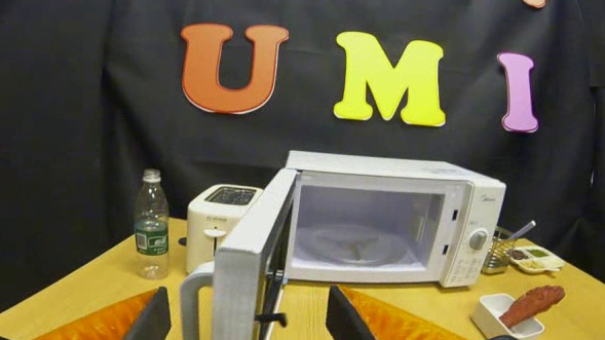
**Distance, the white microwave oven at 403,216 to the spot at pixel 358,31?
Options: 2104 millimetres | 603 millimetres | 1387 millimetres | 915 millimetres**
603 millimetres

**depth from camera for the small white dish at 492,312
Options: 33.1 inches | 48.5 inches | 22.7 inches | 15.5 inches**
15.5 inches

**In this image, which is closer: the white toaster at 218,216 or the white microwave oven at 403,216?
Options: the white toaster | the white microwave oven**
the white toaster

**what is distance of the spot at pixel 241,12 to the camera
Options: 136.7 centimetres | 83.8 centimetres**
83.8 centimetres

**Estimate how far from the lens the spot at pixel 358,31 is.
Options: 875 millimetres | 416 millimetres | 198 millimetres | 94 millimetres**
875 millimetres

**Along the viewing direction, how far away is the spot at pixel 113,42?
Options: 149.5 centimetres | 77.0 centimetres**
77.0 centimetres

